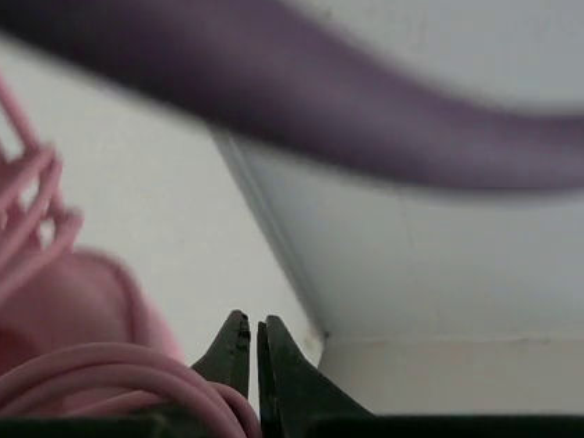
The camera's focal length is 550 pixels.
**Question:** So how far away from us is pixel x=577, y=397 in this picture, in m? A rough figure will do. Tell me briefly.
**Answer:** The estimated depth of pixel x=577, y=397 from the camera is 0.67 m.

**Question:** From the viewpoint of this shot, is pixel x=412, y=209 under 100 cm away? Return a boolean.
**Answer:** true

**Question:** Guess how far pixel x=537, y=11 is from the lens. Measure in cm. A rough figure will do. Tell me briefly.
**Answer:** From the viewpoint of this photo, pixel x=537, y=11 is 48 cm away.

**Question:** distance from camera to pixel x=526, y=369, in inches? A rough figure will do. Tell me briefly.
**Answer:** From where the picture was taken, pixel x=526, y=369 is about 28 in away.

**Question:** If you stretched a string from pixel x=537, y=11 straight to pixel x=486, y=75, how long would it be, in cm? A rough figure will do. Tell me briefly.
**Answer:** In the real scene, pixel x=537, y=11 and pixel x=486, y=75 are separated by 7 cm, point to point.

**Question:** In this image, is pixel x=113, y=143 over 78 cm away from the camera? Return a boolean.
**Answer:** false

